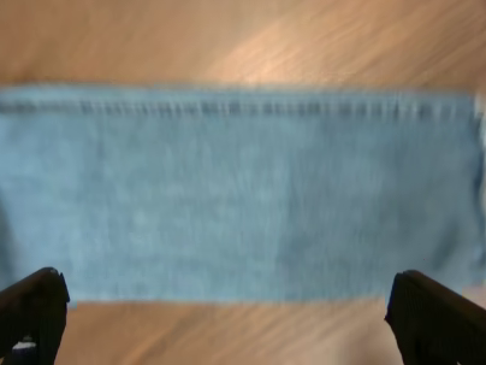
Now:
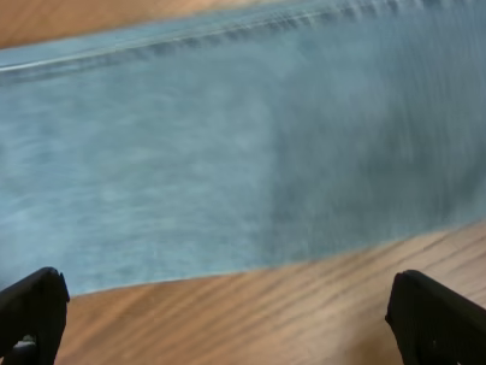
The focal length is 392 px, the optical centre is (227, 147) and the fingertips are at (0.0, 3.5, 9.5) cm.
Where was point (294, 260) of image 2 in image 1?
[287, 298]
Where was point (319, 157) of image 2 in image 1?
[322, 218]
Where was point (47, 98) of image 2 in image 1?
[107, 131]
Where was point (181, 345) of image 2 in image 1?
out of view
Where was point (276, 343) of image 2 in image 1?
out of view
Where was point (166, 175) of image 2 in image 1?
[192, 210]
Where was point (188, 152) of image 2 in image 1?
[214, 195]
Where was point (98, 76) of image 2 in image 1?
[154, 122]
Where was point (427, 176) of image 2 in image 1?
[406, 247]
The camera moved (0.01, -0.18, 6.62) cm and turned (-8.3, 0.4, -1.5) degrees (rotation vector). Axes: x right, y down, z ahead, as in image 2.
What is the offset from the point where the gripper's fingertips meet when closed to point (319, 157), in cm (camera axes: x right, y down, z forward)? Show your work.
In image 1: (322, 218)
Lens distortion: small
Corrected for the turn = (322, 218) rotated by (8.3, -0.4, 1.5) degrees = (317, 163)
Shift in y = 163 - 157 = 6 px, too small to triangulate
Estimated depth ≈ 25.4 cm
Right of the camera = (x - centre x) · depth / focal length = (319 - 227) · 25.4 / 392 = 6.0 cm
Down from the camera = (y - centre y) · depth / focal length = (157 - 147) · 25.4 / 392 = 0.6 cm
Offset = (right, down, depth) - fingertips = (6.0, 0.6, 25.4) - (0.0, 3.5, 9.5) = (6.0, -2.9, 15.9) cm
Would the fingertips close on that exact spot? no
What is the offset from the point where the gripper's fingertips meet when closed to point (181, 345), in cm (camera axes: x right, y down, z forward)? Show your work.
In image 1: out of view, so can't triangulate
Estimated depth ≈ 31.1 cm
Right of the camera = (x - centre x) · depth / focal length = (181 - 227) · 31.1 / 392 = -3.6 cm
Down from the camera = (y - centre y) · depth / focal length = (345 - 147) · 31.1 / 392 = 15.7 cm
Offset = (right, down, depth) - fingertips = (-3.6, 15.7, 31.1) - (0.0, 3.5, 9.5) = (-3.6, 12.2, 21.6) cm
Would the fingertips close on that exact spot? no
